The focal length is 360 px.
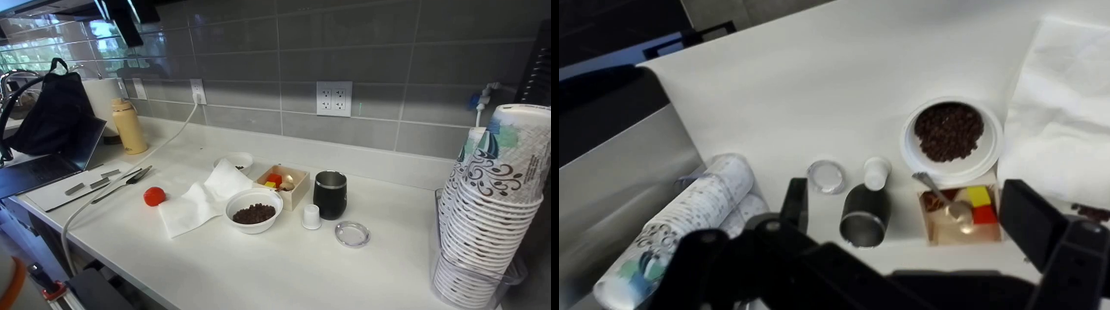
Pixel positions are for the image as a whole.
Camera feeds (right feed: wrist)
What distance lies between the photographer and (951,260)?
2.282ft

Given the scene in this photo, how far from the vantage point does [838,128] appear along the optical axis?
631mm

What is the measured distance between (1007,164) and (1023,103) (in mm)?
93

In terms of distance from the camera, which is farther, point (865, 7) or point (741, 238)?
point (865, 7)

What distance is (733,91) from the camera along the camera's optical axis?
0.647 meters

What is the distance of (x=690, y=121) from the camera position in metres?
0.698

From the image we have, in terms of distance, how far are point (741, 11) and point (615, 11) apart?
1.514ft

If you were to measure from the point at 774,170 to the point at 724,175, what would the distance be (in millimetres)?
97

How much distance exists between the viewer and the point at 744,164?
71.0cm

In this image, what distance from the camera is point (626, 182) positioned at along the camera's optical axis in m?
0.603

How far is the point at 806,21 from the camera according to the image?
0.561 meters

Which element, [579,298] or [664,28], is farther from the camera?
[664,28]

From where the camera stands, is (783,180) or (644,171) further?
(783,180)

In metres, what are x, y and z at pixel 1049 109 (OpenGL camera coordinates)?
(0.299, 0.063, -0.501)

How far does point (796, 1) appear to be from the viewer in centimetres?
124.6

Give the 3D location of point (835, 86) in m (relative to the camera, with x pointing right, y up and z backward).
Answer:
(0.001, 0.114, -0.594)

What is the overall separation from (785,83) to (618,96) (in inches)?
11.07
